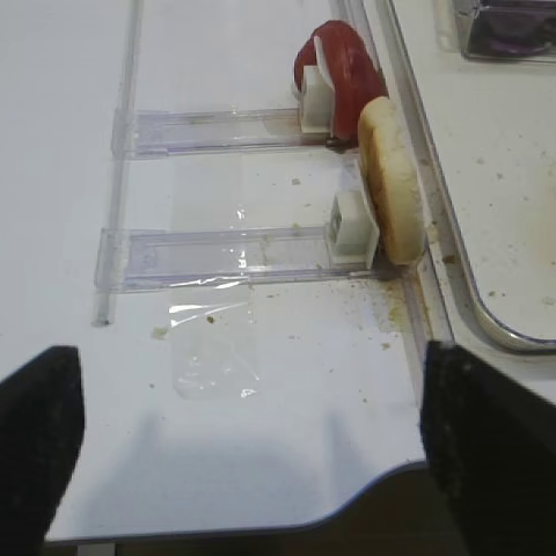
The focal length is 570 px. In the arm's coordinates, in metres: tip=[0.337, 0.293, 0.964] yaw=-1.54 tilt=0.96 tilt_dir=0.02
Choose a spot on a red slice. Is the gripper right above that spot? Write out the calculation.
Red slice: at (357, 81)
Going straight down, the gripper lands at: (245, 510)
Offset right in the image ≈ 0.067 m
Offset up in the image ≈ 0.221 m
Image right, in the arm's axes = (cos(yaw), sin(yaw)) = (cos(-1.54), sin(-1.54)) = (0.031, -1.000)
Image up, in the arm's axes = (-sin(yaw), cos(yaw)) = (1.000, 0.031)
Move = offset right × image right + offset up × image up = 0.067 × (0.031, -1.000) + 0.221 × (1.000, 0.031) = (0.223, -0.060) m
New position = tip + move = (0.337, 0.293) + (0.223, -0.060) = (0.560, 0.233) m
Distance to move = √(0.223² + (-0.060)²) = 0.231 m
Lined up (within 0.02 m)? 0.231 ≥ 0.02, so no
